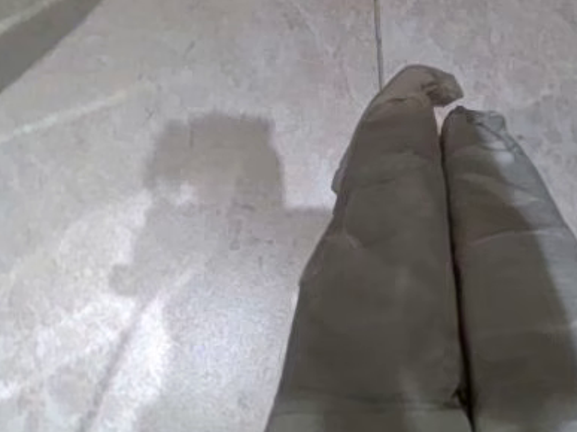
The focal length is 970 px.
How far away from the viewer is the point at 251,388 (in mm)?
685

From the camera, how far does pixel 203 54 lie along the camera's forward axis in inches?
27.47

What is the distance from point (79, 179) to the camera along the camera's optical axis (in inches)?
27.49

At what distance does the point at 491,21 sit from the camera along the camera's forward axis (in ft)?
2.253

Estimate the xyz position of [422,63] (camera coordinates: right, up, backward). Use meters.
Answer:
(0.098, 0.111, -0.695)

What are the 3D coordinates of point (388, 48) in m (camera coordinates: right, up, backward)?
(0.072, 0.121, -0.690)

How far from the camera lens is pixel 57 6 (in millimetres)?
706

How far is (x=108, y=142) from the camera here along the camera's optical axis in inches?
27.50

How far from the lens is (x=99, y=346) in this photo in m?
0.691

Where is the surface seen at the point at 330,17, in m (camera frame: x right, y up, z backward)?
(0.031, 0.144, -0.694)

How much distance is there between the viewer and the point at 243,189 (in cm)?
69.1

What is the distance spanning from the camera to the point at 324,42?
693 mm
